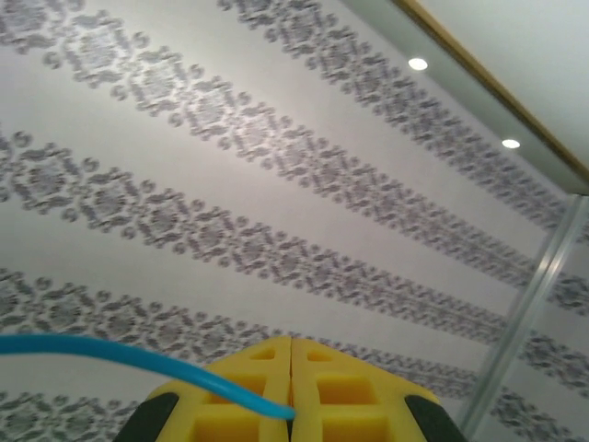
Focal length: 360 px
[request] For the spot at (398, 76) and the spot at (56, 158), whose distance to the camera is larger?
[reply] the spot at (398, 76)
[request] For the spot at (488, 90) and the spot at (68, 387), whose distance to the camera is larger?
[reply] the spot at (488, 90)
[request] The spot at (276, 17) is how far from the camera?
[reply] 409 mm
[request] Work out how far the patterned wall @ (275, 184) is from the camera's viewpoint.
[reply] 463 mm
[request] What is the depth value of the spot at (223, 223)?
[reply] 446 mm
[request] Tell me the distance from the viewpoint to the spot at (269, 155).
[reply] 449 mm
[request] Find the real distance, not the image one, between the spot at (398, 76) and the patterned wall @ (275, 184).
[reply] 233 mm
